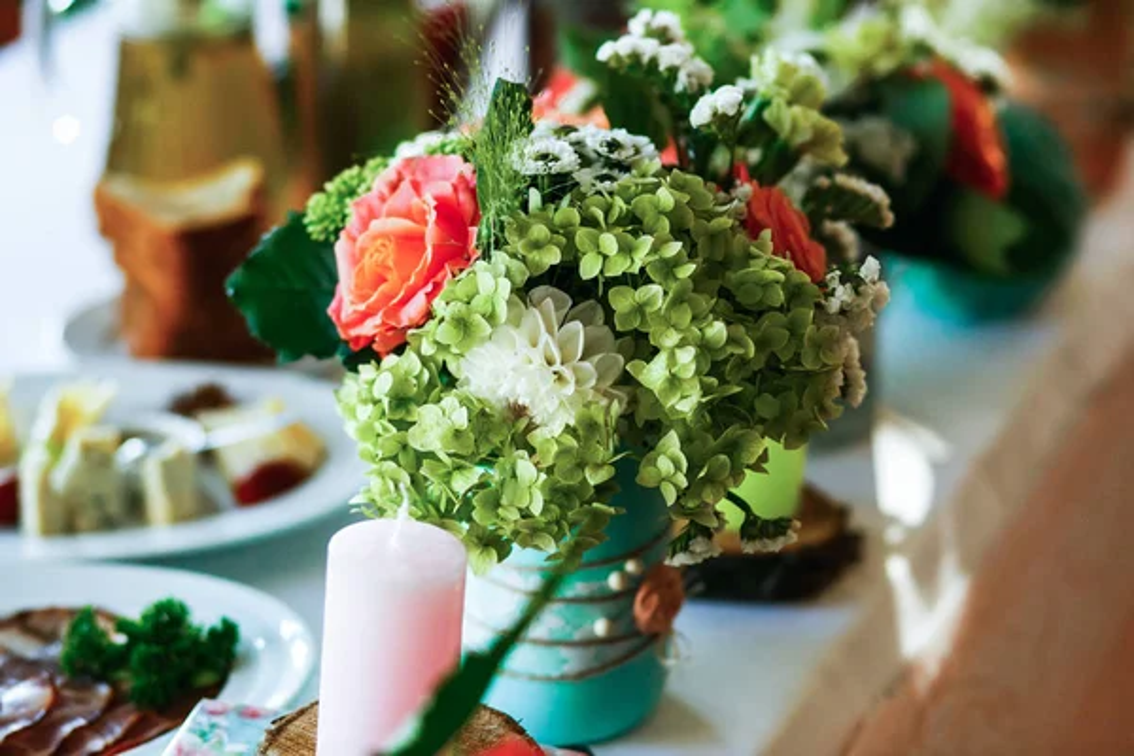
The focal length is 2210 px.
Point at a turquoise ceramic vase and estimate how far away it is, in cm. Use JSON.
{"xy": [579, 632], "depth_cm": 92.3}
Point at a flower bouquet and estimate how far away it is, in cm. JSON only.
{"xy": [586, 343], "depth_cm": 83.3}
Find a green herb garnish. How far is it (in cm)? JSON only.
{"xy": [152, 652], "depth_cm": 94.2}
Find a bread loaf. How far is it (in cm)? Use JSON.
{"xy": [184, 259], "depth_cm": 131.1}
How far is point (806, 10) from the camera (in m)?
1.297
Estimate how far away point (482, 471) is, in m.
0.829
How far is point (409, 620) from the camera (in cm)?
78.0
